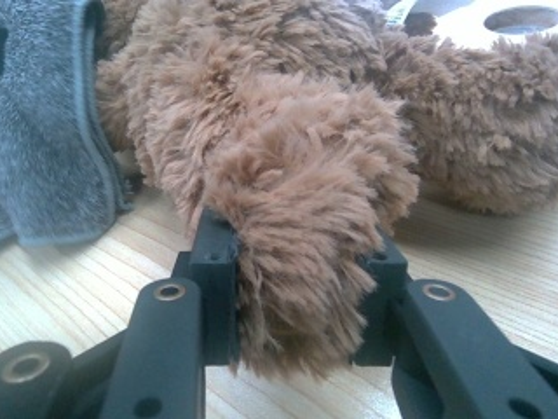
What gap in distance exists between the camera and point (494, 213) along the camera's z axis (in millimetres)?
185

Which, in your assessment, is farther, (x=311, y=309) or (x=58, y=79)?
(x=58, y=79)

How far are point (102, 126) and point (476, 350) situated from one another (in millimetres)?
214

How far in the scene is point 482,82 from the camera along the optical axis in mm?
138

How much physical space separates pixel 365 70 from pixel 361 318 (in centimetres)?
10.9

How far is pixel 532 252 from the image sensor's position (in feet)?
0.55

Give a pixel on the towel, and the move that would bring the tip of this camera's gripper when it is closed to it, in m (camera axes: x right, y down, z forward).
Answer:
(18, 149), offset (-0.149, -0.041, 0.092)

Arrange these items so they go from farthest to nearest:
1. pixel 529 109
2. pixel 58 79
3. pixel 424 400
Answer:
pixel 58 79
pixel 529 109
pixel 424 400

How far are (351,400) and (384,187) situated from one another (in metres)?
0.09

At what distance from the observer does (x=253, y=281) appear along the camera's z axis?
3.07 inches

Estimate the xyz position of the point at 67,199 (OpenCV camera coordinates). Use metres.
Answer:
(-0.128, -0.006, 0.218)

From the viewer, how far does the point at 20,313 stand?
7.82 inches

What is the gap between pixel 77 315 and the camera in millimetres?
190

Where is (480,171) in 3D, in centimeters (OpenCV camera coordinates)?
(8.2, -1.5, 16.2)

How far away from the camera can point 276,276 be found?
0.08 m

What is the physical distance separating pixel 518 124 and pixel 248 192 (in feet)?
0.35

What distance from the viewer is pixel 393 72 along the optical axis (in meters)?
0.16

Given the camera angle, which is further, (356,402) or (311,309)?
(356,402)
